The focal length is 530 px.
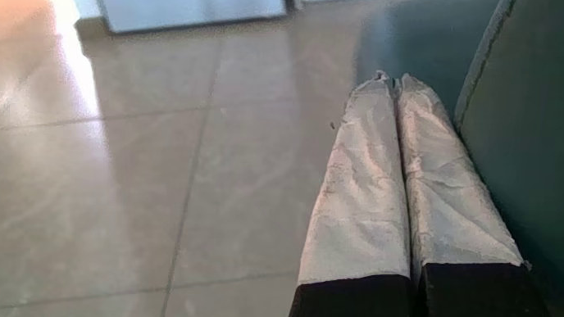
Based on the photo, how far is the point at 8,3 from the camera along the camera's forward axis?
2.156 m

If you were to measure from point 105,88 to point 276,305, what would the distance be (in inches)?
36.06

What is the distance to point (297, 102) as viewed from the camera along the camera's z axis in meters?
1.379

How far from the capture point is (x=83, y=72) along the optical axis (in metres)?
1.642

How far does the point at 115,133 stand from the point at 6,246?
1.221ft

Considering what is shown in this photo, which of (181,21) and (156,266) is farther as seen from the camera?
(181,21)

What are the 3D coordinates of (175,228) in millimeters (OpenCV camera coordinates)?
(-205, 135, 1086)

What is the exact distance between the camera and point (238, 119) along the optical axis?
135.3cm

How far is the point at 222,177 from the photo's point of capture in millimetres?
1186

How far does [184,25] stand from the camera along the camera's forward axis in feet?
5.877

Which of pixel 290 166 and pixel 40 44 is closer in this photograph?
pixel 290 166

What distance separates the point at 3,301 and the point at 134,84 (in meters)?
0.717

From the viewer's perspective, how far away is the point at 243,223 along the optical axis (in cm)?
106.9

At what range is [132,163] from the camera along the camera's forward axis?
4.148 feet

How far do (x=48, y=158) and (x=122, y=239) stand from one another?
0.380 metres

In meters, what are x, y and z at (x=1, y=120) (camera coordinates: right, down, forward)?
(-0.732, -0.105, 1.483)

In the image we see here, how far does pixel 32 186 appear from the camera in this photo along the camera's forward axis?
1248 mm

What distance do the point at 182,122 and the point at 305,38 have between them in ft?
1.664

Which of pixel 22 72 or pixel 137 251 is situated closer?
pixel 137 251

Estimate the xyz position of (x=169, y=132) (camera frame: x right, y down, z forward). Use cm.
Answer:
(-27.1, -6.7, 134.6)

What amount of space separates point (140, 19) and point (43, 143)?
1.908 feet
